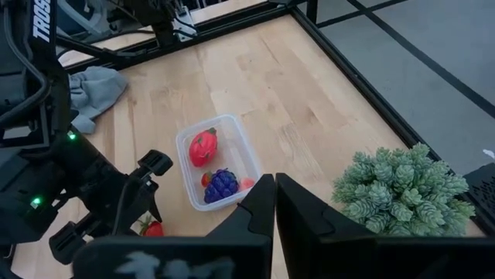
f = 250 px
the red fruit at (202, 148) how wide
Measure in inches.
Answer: 2.0 inches.
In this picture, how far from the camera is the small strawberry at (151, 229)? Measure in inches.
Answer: 15.7 inches.
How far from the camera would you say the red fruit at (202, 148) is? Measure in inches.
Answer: 17.9 inches.
